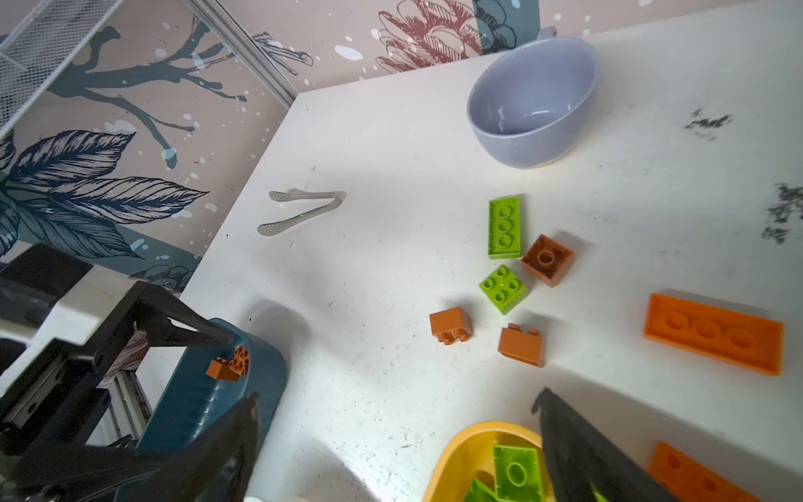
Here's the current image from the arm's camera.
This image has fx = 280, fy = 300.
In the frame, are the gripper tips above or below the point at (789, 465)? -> Above.
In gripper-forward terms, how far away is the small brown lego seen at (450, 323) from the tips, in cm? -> About 14.3 cm.
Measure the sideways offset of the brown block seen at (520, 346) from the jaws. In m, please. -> Right by 0.098 m.
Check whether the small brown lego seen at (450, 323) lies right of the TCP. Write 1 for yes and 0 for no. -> 1
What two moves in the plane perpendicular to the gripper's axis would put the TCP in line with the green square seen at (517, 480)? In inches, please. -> Right by 3.3 in and down by 5.7 in.
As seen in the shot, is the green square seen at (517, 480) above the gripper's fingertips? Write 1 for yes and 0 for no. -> 0.
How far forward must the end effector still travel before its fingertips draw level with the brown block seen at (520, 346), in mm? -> About 107 mm.
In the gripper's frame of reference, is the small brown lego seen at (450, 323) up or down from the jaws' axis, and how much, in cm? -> Down by 9.1 cm.
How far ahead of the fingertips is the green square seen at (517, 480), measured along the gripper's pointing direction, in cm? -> About 4.8 cm.
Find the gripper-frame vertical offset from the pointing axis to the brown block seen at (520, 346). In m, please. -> Down by 0.082 m.
